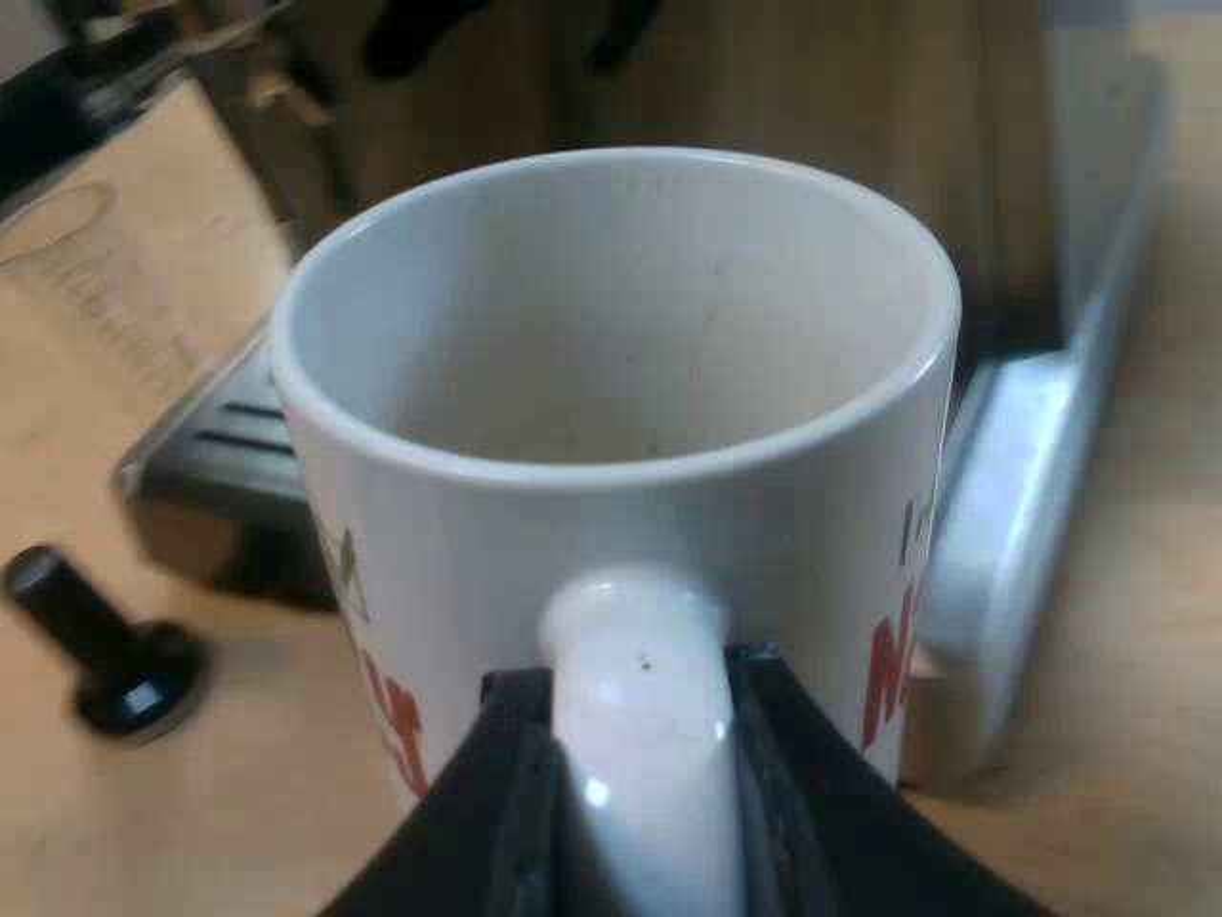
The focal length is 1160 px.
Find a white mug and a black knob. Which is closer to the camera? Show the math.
White mug: pixel (617, 396), depth ≈ 19.0 cm
Black knob: pixel (142, 673), depth ≈ 40.9 cm
Comparison: 19.0 < 40.9
Answer: white mug
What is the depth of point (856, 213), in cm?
15.9
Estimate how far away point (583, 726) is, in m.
0.099
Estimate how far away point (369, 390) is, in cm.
15.7
